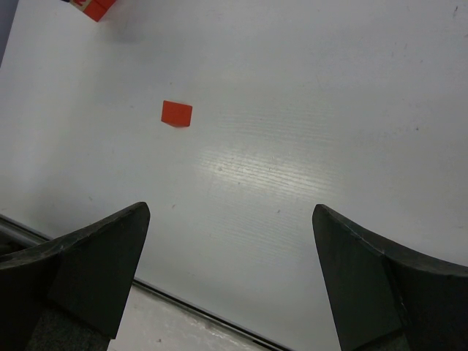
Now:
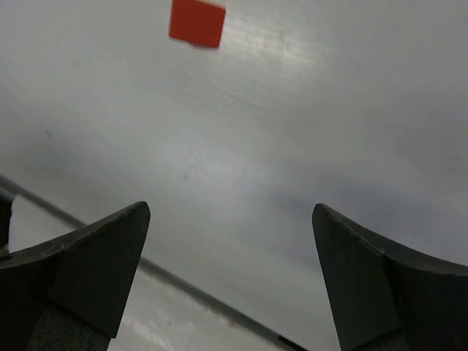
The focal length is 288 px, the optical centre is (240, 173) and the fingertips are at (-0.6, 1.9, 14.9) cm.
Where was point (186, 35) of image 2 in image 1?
[171, 120]
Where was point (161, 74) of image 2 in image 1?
[157, 145]
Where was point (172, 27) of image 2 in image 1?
[163, 116]
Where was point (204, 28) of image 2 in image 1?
[181, 116]
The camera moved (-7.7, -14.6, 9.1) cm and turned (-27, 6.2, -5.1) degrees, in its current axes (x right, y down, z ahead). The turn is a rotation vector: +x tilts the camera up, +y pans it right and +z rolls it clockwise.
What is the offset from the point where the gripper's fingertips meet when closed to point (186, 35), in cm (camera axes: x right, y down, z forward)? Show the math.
In image 1: (171, 120)
Lens distortion: small
With the camera's turn undone = (171, 120) rotated by (27, -6.2, 5.1) degrees = (128, -64)
Disparity in y = -64 - 35 = -99 px
Pixels from centre = -64 - 173 = -237 px
Depth = (focal length · move down - pixels from centre · move ahead) / disparity = (288 · (-14.6) - (-237) · 9.1) / (-99) = (-4204.8 - (-2156.7)) / (-99) = -2048.1 / (-99) = 20.7 cm
Right of the camera = (x - centre x) · depth / focal length = (186 - 240) · 20.7 / 288 = -3.9 cm
Down from the camera = (y - centre y) · depth / focal length = (35 - 173) · 20.7 / 288 = -9.9 cm
From the fingertips = (right, down, depth) - fingertips = (-3.9, -9.9, 20.7) - (-0.6, 1.9, 14.9) = (-3.3, -11.8, 5.8) cm
Is that point where the fingertips would close? no
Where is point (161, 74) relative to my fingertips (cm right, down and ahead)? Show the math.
In image 1: (157, 145)
Lens distortion: small
With the camera's turn undone = (157, 145) rotated by (27, -6.2, 5.1) degrees = (112, -27)
Disparity in y = -27 - 74 = -101 px
Pixels from centre = -27 - 173 = -200 px
Depth = (focal length · move down - pixels from centre · move ahead) / disparity = (288 · (-14.6) - (-200) · 9.1) / (-101) = (-4204.8 - (-1820)) / (-101) = -2384.8 / (-101) = 23.6 cm
Right of the camera = (x - centre x) · depth / focal length = (161 - 240) · 23.6 / 288 = -6.5 cm
Down from the camera = (y - centre y) · depth / focal length = (74 - 173) · 23.6 / 288 = -8.1 cm
From the fingertips = (right, down, depth) - fingertips = (-6.5, -8.1, 23.6) - (-0.6, 1.9, 14.9) = (-5.9, -10.0, 8.7) cm
Is that point where the fingertips would close? no
